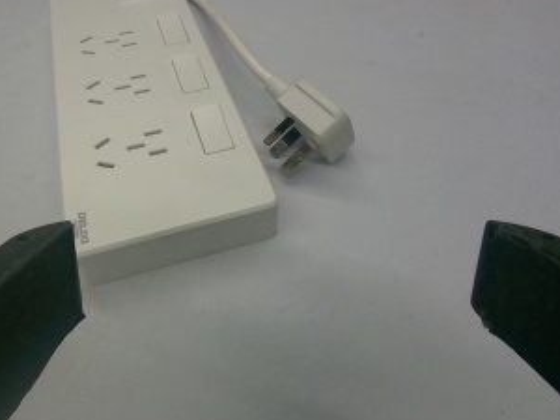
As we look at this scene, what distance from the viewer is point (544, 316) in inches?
3.13

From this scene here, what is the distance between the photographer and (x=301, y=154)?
0.201 meters

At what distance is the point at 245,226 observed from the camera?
0.169 meters

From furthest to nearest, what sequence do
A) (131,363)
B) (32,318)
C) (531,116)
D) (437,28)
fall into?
(437,28)
(531,116)
(131,363)
(32,318)

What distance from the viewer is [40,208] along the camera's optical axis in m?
0.183

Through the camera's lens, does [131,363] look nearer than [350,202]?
Yes

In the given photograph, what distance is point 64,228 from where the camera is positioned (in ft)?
0.256

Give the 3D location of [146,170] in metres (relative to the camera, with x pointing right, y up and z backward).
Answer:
(-0.058, 0.017, -0.170)

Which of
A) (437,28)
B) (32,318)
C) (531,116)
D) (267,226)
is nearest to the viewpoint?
(32,318)

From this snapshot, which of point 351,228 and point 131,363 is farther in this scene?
point 351,228

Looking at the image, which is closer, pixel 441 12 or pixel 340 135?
pixel 340 135

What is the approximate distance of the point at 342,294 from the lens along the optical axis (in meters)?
0.171

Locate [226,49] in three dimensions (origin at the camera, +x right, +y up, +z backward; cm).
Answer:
(-3.5, 10.6, -26.5)

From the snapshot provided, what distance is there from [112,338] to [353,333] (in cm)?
9.3

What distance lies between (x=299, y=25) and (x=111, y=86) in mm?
147

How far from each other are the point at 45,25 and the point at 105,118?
0.148 metres

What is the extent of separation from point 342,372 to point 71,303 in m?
0.106

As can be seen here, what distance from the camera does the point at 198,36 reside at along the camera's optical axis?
9.05 inches

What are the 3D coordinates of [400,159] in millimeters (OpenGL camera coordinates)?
(61, 26, -218)

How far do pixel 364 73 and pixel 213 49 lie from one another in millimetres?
99

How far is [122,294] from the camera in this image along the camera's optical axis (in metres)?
0.162

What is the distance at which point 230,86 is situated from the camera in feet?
0.797

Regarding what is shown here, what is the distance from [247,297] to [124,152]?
0.084m
